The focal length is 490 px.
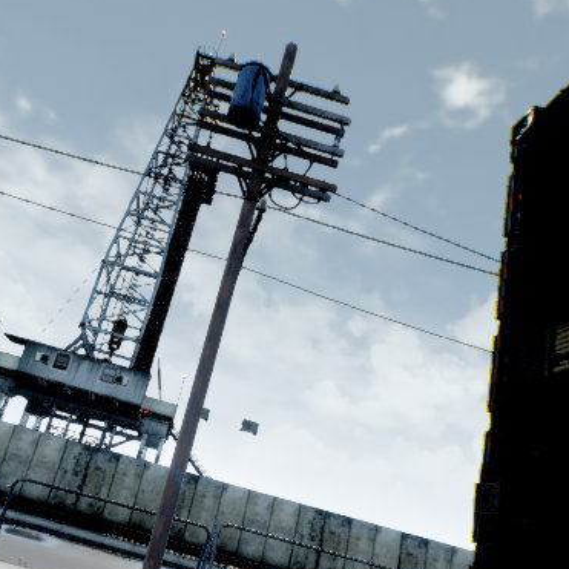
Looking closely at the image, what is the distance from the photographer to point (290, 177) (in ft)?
25.7

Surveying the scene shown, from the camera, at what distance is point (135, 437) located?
111ft

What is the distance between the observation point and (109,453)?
2036 centimetres

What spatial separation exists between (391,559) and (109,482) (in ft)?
43.4

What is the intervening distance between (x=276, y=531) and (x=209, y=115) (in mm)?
18989

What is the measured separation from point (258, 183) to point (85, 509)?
1805cm

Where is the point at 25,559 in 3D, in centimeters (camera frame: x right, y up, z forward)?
(-684, -727, 1124)

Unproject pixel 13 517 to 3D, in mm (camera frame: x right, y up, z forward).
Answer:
(-10227, -8794, 16158)

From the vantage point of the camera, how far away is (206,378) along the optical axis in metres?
6.34

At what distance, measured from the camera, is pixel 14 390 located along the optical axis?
24.6 m

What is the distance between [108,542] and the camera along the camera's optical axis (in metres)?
17.0

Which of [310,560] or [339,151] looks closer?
[339,151]

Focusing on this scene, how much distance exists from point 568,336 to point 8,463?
72.9 feet

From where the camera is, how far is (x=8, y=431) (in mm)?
19534

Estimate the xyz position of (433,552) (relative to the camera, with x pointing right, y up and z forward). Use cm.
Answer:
(668, -1244, 2256)

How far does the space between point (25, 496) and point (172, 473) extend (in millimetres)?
17591

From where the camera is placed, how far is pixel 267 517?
21.2m

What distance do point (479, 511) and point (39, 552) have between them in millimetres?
14016

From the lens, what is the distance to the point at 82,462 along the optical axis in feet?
65.2
